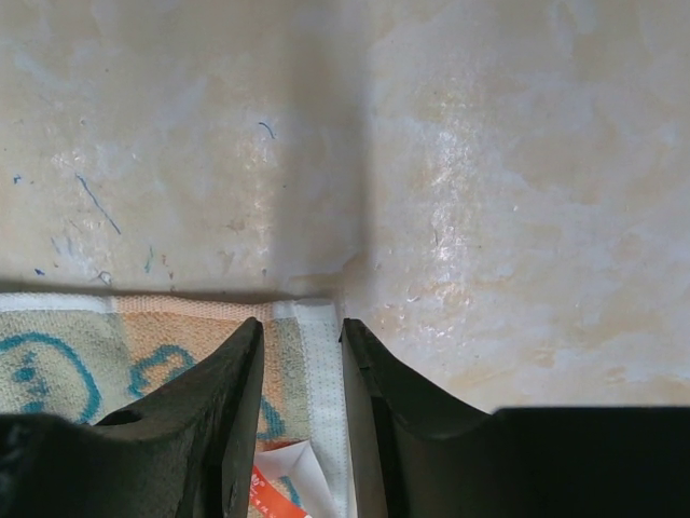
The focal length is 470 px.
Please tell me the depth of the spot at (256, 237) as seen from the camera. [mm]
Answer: roughly 162 mm
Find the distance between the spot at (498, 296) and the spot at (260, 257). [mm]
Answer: roughly 86 mm
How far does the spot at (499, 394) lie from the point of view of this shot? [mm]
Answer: roughly 186 mm
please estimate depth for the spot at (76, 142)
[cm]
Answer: roughly 15.0 cm
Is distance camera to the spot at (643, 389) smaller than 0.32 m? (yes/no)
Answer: yes
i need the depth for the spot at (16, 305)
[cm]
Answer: roughly 17.1 cm
